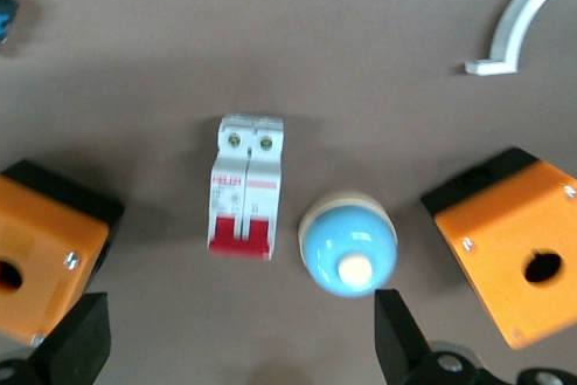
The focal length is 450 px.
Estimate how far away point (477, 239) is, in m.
0.238
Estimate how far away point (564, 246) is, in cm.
23.6
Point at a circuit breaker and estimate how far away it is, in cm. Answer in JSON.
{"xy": [248, 185], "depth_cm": 23.2}
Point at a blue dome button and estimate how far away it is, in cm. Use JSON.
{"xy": [349, 243], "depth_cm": 26.7}
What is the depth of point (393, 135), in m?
0.289
